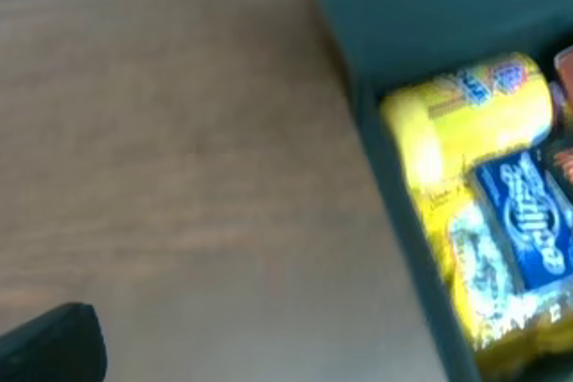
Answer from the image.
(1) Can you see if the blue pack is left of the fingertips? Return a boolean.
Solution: False
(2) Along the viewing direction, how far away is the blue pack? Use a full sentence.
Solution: From the viewpoint of this photo, the blue pack is 12.3 inches away.
